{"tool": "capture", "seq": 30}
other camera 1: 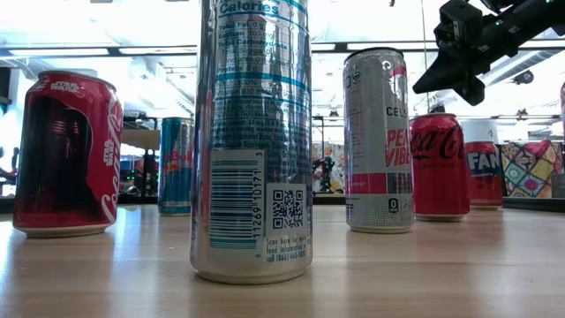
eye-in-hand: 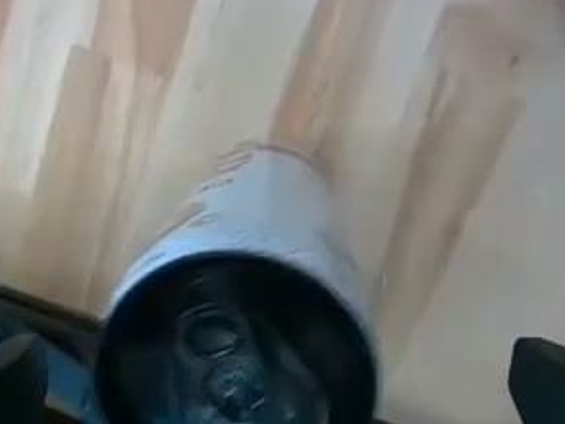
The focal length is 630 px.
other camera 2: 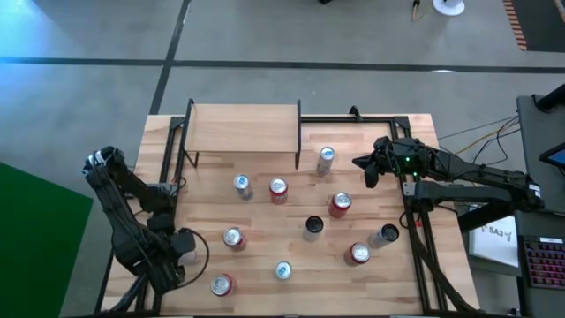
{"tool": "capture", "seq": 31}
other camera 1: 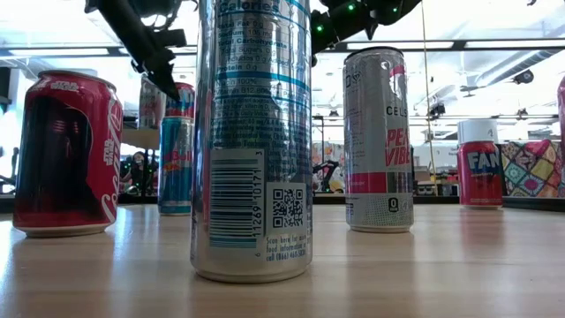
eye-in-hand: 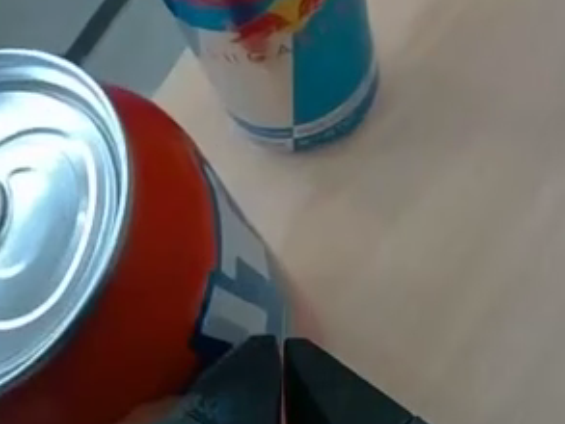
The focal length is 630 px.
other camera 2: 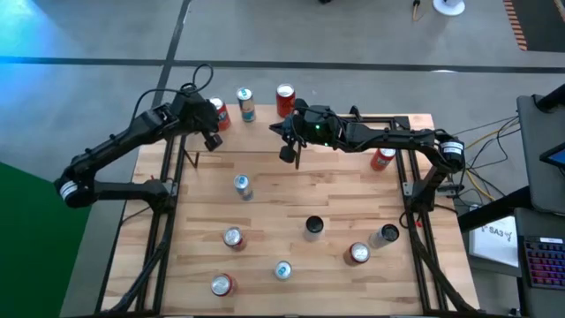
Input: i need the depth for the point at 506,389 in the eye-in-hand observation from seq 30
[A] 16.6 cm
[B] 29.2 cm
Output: [B] 29.2 cm
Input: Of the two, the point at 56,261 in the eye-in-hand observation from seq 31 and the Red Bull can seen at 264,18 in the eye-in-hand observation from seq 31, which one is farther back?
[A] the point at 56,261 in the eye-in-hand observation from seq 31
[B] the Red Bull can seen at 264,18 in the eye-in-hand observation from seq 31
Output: [B] the Red Bull can seen at 264,18 in the eye-in-hand observation from seq 31
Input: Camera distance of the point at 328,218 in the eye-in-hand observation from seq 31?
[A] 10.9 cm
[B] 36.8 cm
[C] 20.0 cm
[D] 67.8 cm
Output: [C] 20.0 cm
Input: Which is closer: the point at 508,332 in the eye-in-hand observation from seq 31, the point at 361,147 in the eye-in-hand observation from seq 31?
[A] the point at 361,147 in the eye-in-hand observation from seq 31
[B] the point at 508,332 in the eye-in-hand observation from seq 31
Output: [B] the point at 508,332 in the eye-in-hand observation from seq 31
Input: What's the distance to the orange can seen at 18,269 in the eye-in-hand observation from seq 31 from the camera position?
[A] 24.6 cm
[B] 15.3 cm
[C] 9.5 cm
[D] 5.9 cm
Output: [C] 9.5 cm
